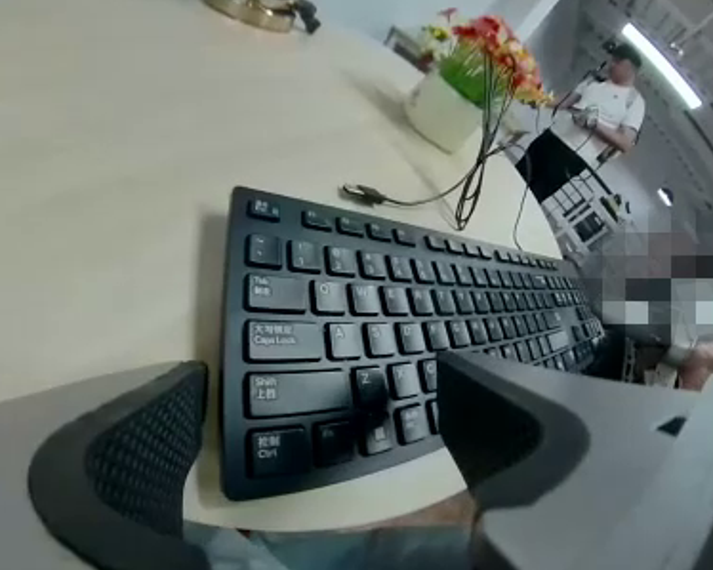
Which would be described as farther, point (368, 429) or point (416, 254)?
point (416, 254)

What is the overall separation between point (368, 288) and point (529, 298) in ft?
0.374

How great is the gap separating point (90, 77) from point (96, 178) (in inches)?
4.36

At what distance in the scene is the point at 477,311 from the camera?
0.176 meters

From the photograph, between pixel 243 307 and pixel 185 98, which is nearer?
pixel 243 307

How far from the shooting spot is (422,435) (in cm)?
13.1

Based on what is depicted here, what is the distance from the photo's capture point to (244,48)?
255 mm

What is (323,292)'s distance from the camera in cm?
11.6

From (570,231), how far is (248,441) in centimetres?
553.6

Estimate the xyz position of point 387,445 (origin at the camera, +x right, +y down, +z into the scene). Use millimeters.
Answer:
(14, 69, 122)

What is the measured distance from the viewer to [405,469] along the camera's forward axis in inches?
5.45

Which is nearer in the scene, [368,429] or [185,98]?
[368,429]

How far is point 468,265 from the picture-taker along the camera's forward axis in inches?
8.14

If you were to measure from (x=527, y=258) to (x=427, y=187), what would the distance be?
0.125 m

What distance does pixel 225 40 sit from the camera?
0.241m

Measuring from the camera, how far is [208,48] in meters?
0.215

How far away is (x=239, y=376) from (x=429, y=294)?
0.391 feet

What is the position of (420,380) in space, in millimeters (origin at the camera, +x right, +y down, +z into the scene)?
(31, 48, 144)

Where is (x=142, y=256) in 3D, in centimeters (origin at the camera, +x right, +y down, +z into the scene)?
(-9.9, -0.9, 11.2)

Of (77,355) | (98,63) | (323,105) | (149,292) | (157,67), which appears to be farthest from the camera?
(323,105)

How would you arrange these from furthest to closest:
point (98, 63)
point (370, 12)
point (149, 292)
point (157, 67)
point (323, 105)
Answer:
point (370, 12)
point (323, 105)
point (157, 67)
point (98, 63)
point (149, 292)

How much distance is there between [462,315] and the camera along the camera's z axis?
0.594ft

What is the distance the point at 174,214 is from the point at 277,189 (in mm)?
71
